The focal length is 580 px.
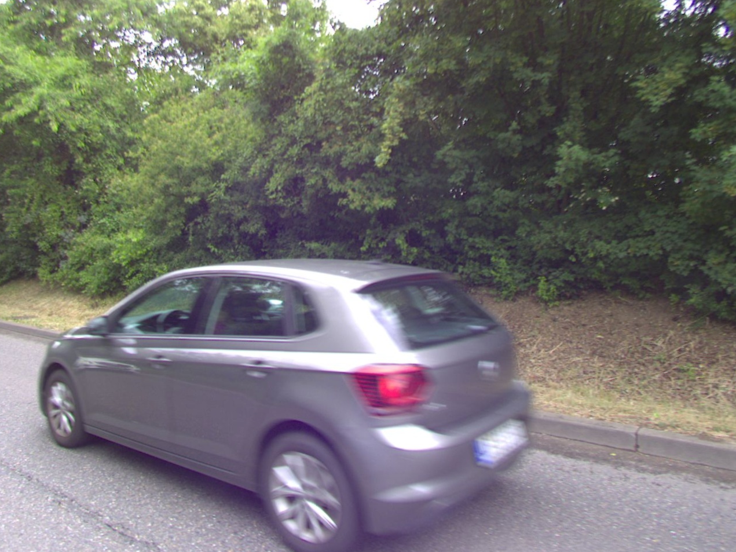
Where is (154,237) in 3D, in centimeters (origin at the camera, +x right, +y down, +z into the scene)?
(-456, -80, 1187)

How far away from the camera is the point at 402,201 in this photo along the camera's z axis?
7.28 metres

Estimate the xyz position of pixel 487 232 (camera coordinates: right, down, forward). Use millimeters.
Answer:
(1604, -589, 8200)

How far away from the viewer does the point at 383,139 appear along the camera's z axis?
758cm

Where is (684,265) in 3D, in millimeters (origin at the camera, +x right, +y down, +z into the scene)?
(3257, -116, 6528)

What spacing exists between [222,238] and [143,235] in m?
1.80

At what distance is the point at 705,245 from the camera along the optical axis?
644 centimetres

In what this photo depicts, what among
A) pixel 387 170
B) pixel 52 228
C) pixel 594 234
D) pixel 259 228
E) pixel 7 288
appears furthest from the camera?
pixel 7 288

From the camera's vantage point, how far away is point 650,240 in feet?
24.9

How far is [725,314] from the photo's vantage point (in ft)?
20.2

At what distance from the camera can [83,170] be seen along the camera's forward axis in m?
14.0

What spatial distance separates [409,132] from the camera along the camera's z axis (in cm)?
659

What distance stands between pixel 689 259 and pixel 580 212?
4.01 ft

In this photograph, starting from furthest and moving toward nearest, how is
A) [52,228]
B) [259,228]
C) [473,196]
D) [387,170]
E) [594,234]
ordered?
[52,228], [259,228], [473,196], [387,170], [594,234]

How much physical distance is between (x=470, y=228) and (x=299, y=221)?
3.05 metres

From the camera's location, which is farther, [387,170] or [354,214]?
[354,214]

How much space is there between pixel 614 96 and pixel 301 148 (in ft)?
13.3

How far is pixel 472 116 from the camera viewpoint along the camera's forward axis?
329 inches

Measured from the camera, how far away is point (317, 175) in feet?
27.2

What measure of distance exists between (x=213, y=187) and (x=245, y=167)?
0.75 meters

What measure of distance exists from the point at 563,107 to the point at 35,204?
13339mm

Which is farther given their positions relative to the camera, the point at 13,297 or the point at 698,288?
the point at 13,297

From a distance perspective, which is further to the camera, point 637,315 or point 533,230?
point 533,230
